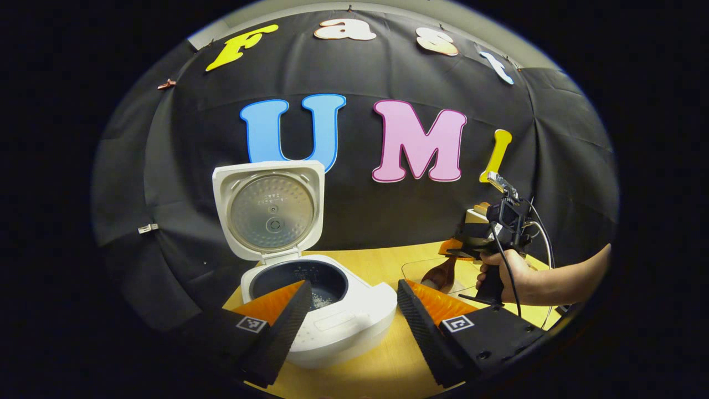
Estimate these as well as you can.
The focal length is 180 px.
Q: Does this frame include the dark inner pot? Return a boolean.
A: True
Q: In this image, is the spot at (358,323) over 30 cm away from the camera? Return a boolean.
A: False
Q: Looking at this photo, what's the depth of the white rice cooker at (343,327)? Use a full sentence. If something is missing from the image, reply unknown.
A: Relative to the camera, the white rice cooker at (343,327) sits at a depth of 17.4 cm.
